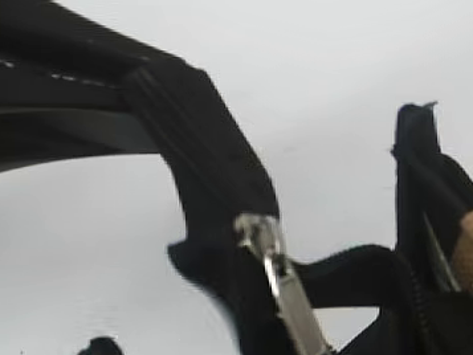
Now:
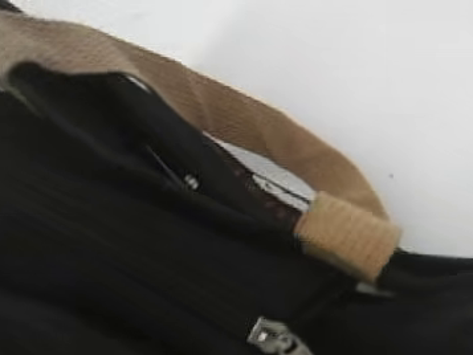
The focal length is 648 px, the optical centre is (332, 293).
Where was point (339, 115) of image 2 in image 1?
out of view
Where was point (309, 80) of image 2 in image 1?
out of view
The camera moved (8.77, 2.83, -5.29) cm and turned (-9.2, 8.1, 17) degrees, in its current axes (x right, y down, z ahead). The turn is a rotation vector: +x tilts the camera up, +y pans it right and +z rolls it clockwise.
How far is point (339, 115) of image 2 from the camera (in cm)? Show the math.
Match in image 1: out of view, so can't triangulate
Estimated depth ≈ 38.5 cm
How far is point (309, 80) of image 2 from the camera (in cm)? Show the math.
Match in image 1: out of view, so can't triangulate
Estimated depth ≈ 39.5 cm
